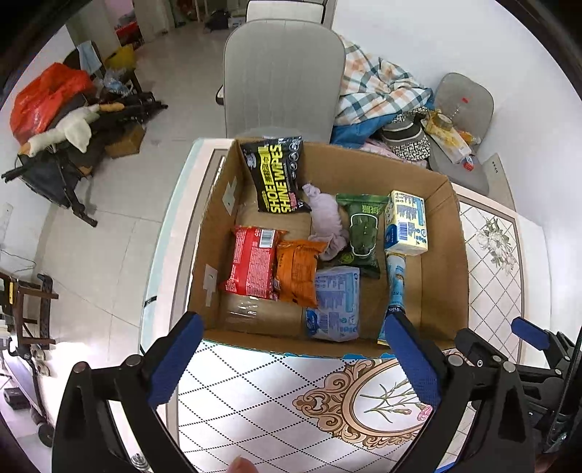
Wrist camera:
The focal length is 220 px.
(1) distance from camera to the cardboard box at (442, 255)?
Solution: Around 11.2 inches.
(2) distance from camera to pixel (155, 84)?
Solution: Around 57.7 inches.
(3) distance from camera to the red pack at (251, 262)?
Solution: Around 11.1 inches.
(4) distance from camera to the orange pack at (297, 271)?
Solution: Around 10.8 inches.
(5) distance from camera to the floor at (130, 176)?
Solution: Around 45.3 inches.
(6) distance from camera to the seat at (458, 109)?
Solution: Around 28.2 inches.
